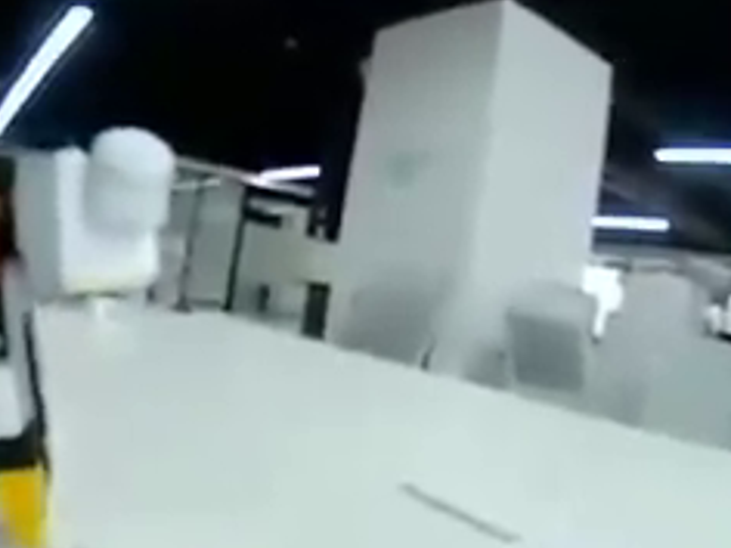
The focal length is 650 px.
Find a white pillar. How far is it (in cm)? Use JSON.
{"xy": [475, 174], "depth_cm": 277.1}
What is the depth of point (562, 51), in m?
3.01
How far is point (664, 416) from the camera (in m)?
1.25
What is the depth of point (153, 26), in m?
3.75
